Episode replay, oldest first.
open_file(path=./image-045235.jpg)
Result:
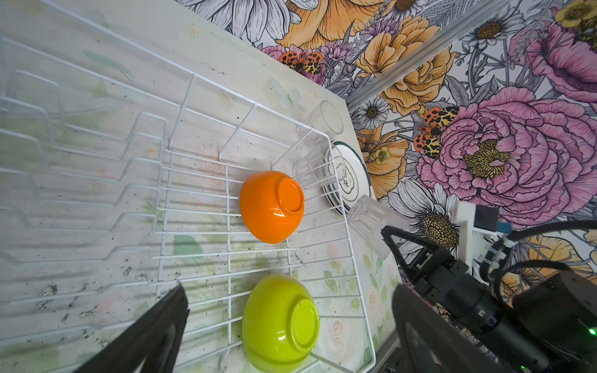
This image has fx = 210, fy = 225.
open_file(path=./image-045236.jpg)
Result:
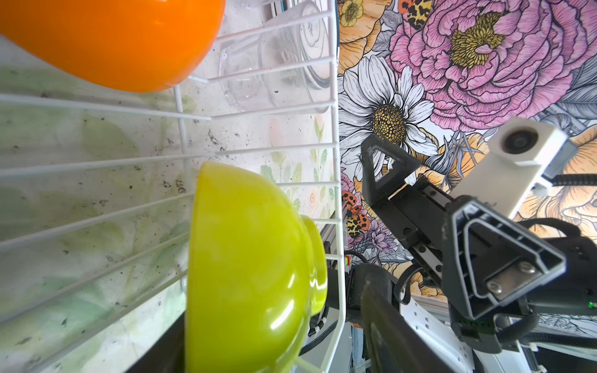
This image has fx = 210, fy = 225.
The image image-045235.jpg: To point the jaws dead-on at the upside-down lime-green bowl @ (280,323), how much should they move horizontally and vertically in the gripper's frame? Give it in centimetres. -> Left by 1.0 cm and down by 17.0 cm.
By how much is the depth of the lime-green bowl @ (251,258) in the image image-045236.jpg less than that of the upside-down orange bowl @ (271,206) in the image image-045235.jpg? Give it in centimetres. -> 23.7 cm.
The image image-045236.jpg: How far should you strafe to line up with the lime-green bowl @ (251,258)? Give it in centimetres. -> Left by 1.2 cm.
